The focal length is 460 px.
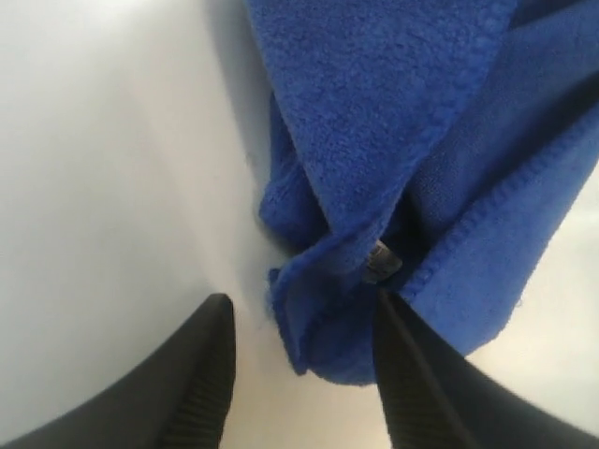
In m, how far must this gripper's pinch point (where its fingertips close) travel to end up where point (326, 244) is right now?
0.022

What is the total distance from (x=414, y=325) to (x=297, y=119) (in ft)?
0.181

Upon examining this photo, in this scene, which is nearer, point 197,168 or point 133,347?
point 133,347

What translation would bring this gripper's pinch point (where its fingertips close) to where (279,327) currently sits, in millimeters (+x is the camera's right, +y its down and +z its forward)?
(-7, 4, 14)

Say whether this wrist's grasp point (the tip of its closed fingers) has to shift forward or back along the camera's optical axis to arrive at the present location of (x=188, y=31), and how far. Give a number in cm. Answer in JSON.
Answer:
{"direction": "forward", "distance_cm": 2.5}

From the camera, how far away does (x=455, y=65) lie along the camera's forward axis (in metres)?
0.098

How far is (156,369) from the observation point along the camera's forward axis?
8.0 centimetres

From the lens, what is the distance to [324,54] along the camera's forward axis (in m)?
0.111

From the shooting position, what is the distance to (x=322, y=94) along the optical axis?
0.110 metres

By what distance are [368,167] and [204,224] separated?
5.4 centimetres

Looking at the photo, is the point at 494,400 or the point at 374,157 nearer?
the point at 494,400

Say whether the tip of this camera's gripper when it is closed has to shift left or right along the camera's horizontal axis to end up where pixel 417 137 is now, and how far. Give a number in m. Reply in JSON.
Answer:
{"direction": "right", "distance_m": 0.024}

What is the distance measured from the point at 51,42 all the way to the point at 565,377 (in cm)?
35.9

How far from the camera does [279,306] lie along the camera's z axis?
0.129 meters

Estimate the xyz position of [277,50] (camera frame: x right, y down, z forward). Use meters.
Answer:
(-0.005, -0.039, 0.117)

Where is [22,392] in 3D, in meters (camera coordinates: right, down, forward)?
(-0.056, 0.039, 0.095)

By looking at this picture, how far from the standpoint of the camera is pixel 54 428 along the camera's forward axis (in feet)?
0.206

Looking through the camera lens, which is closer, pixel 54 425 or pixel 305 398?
pixel 54 425

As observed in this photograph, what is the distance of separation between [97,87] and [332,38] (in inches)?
2.43

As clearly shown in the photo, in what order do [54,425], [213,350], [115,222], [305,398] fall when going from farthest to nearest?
[305,398] > [115,222] > [213,350] > [54,425]

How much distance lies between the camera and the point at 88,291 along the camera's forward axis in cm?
10.9

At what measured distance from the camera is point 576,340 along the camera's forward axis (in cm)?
35.7

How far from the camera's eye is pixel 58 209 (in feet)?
0.353

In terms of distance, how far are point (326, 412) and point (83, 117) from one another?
0.116 metres

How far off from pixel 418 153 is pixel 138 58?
0.272 ft

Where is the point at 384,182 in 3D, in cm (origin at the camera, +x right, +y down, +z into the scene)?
(2.0, -0.5, 10.5)

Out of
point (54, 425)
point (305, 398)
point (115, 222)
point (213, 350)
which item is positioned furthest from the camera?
point (305, 398)
